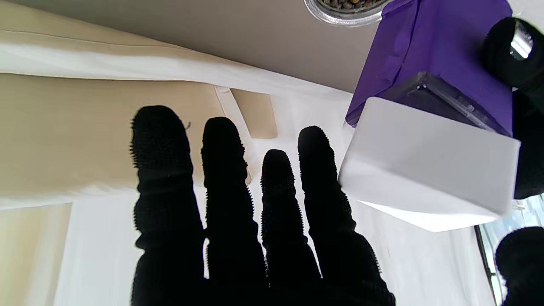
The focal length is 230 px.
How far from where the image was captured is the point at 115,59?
398mm

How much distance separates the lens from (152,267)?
0.074 meters

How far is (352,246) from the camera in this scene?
10.1 centimetres

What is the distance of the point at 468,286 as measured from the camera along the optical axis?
2.236 feet

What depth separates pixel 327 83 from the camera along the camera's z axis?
0.615m

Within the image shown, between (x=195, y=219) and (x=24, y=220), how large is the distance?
389 millimetres

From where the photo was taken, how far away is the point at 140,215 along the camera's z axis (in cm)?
7.9

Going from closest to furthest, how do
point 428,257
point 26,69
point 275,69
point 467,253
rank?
point 26,69, point 275,69, point 428,257, point 467,253

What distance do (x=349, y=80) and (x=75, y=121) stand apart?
58.3 centimetres

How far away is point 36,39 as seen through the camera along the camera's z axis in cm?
35.7

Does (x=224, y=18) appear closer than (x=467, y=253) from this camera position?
Yes

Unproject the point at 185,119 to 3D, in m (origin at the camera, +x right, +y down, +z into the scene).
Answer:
(-0.175, -0.060, 0.442)

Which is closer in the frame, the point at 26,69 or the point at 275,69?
the point at 26,69

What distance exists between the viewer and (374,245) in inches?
21.76

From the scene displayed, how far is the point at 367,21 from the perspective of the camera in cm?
23.1

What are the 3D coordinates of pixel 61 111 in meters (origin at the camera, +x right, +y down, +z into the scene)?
(-0.347, -0.064, 0.368)

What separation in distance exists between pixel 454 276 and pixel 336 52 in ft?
2.339

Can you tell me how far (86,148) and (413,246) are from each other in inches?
30.08

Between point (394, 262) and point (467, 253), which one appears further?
point (467, 253)

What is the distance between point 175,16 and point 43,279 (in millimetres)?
421

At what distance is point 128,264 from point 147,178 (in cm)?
34.0

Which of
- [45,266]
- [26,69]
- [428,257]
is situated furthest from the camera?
[428,257]

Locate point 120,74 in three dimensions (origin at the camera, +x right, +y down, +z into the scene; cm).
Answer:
(-27.2, -13.2, 40.0)
